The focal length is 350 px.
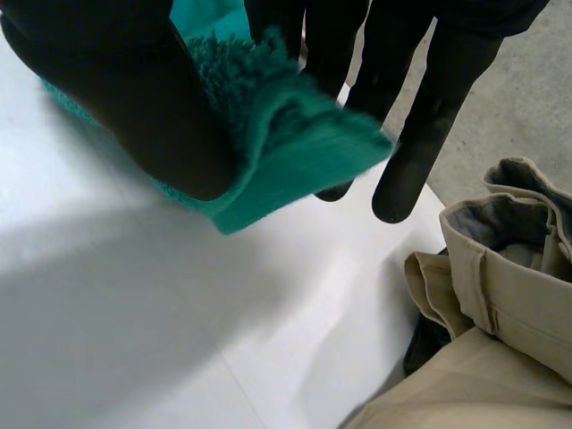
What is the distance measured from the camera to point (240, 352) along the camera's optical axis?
16.2 cm

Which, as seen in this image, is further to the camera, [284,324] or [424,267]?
[424,267]

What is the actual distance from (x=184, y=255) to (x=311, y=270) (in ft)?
0.30

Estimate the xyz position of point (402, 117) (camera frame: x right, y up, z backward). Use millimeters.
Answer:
(204, 160, -598)

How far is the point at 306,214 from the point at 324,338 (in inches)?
3.75

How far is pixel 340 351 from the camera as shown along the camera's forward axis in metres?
0.21

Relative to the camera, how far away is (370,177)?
407 millimetres

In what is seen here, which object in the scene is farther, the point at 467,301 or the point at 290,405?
the point at 467,301

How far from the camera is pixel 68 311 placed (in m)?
0.13

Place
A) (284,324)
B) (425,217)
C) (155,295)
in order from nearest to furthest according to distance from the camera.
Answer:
1. (155,295)
2. (284,324)
3. (425,217)

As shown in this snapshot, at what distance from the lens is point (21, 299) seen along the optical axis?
0.388 ft

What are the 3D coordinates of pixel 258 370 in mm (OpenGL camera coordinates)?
(-11, -74, -163)

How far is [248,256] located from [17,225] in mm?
107

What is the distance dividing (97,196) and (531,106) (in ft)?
1.92

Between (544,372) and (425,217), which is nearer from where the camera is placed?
(544,372)

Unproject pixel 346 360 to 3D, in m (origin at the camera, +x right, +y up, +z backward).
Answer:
(0.037, -0.087, -0.206)

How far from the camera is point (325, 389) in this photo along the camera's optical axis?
183 mm

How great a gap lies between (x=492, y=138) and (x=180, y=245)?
21.54 inches

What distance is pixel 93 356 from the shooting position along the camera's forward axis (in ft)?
0.40

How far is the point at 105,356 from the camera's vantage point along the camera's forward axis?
0.12 metres

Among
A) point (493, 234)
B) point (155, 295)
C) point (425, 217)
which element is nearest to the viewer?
point (155, 295)

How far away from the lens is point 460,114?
1.852ft

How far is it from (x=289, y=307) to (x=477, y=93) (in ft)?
1.70
